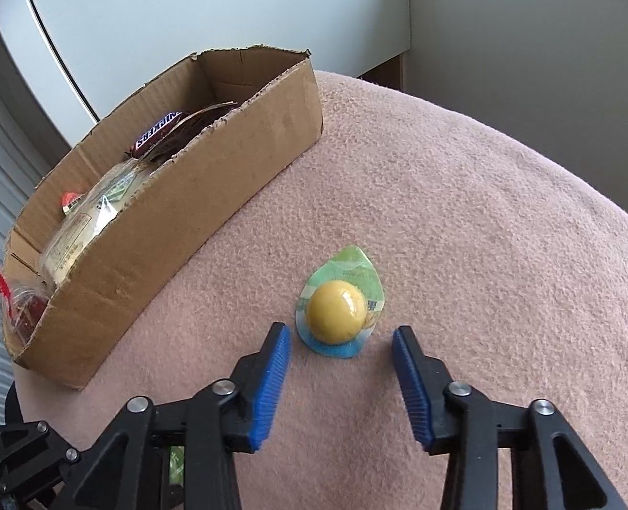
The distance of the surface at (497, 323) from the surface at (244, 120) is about 15.5 cm.
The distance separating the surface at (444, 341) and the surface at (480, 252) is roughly 5.0 cm.
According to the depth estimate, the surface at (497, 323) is 11.2 cm from the camera.
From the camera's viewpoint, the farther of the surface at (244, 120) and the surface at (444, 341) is the surface at (244, 120).
